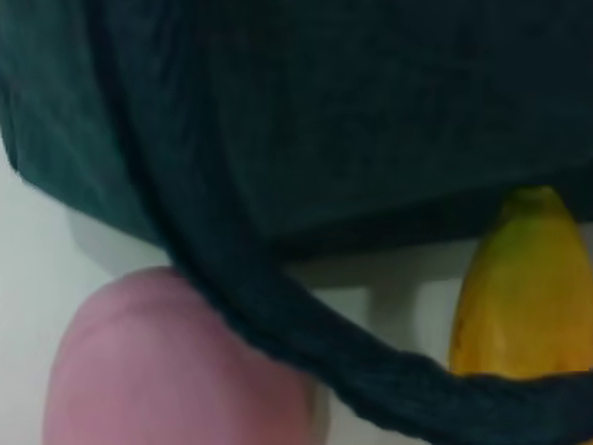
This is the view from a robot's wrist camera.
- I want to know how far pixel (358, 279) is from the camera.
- ~25.4 cm
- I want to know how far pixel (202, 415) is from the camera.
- ~19.6 cm
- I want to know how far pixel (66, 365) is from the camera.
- ~20.7 cm
